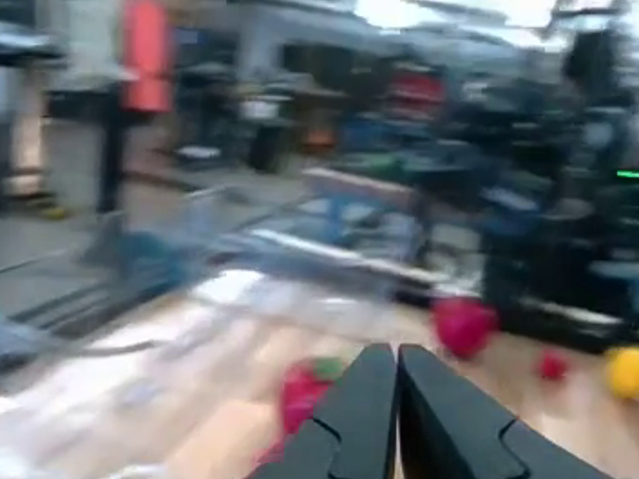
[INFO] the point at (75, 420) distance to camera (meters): 0.40
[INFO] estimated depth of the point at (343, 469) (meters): 0.06
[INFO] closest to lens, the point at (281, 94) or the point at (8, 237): point at (8, 237)
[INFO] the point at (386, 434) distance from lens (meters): 0.07
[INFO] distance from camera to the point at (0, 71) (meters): 3.68
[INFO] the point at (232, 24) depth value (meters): 4.59
